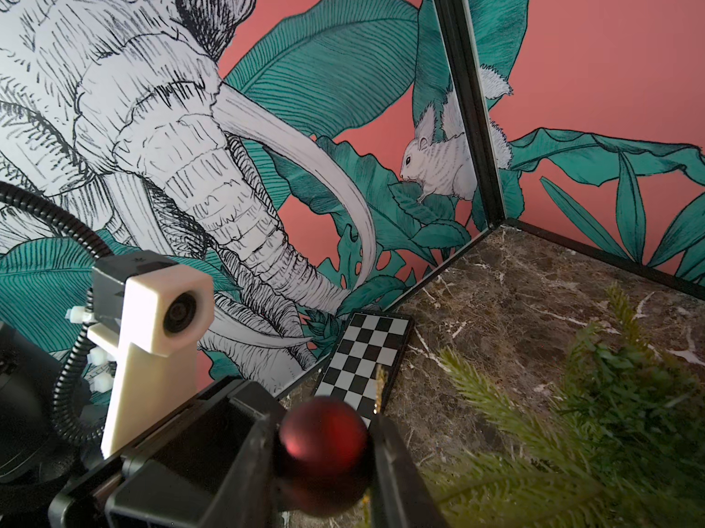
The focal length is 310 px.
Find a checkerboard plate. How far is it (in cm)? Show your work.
Position in the image: (376, 334)
Endpoints: (337, 345), (395, 375)
Size in the image = √((395 - 337)² + (375 - 345)²) = 65 px
Real size ≈ 13.2 cm
Distance from the camera = focal length × real size / size in the image = 310 × 13.2 / 65 = 63.0 cm
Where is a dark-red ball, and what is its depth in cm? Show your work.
Position in the image: (324, 434)
Endpoints: (286, 454), (362, 422)
Size in the image = √((362 - 286)² + (454 - 422)²) = 82 px
Real size ≈ 2.2 cm
Distance from the camera = focal length × real size / size in the image = 310 × 2.2 / 82 = 8.3 cm
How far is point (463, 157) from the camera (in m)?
0.669
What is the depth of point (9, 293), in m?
0.472
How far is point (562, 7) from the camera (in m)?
0.408
